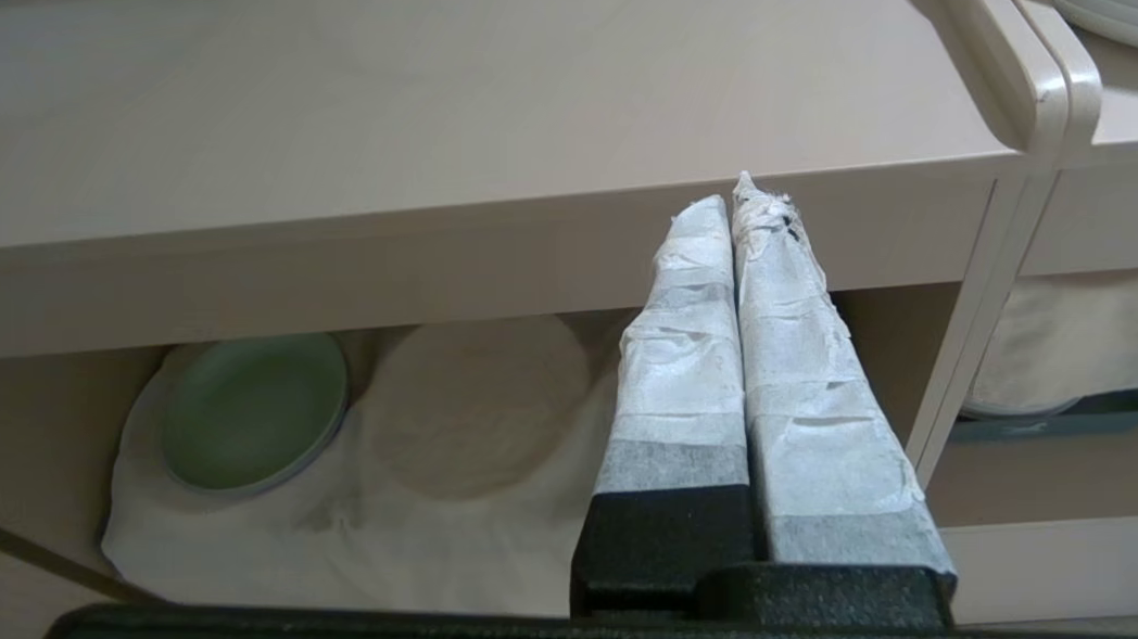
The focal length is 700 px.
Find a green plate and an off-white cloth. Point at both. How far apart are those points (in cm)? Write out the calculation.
Green plate: at (257, 404), depth ≈ 73.0 cm
Off-white cloth: at (426, 521), depth ≈ 64.3 cm
Gap across the image ≈ 22.9 cm
Depth gap = 73.0 - 64.3 = 8.7 cm
Straight-line distance = √(gap across the image² + depth gap²) = √(22.9² + 8.7²) = 24.5 cm
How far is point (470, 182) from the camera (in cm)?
30.0
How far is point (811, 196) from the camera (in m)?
0.293
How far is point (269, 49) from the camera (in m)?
0.396
